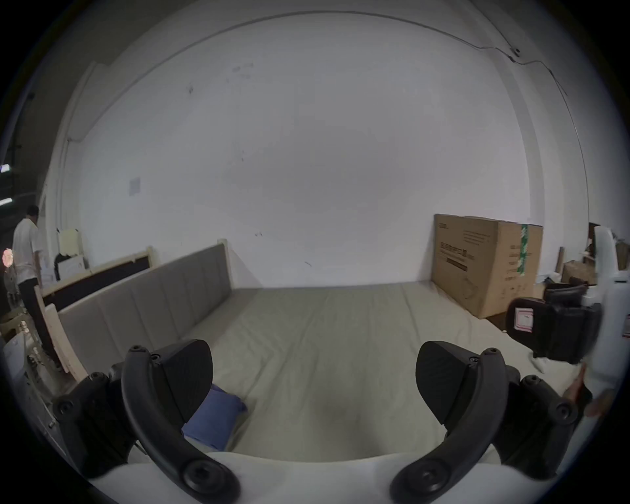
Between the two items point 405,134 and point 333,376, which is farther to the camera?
point 405,134

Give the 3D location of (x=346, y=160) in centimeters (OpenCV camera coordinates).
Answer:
(20.3, -59.7, 110.6)

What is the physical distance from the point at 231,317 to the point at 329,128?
1300 mm

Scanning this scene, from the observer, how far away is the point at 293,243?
49.02 inches

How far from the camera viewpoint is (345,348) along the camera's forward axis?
0.649 metres

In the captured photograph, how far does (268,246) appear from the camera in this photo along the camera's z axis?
125.7cm

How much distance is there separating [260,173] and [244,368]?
3.707 feet

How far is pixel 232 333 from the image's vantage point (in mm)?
756

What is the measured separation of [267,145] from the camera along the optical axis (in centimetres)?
110.8

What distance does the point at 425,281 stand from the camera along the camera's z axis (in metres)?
1.230

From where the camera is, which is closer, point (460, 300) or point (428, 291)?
point (460, 300)

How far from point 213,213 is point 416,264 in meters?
1.534

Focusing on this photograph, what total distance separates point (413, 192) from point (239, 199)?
1.198 meters

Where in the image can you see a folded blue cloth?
[215,421]

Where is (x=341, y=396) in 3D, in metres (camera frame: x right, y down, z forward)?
(0.075, 0.417, 0.436)

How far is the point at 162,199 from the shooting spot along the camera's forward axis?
1.203 metres

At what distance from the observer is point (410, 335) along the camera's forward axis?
2.216 feet

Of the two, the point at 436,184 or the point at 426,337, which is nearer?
the point at 426,337
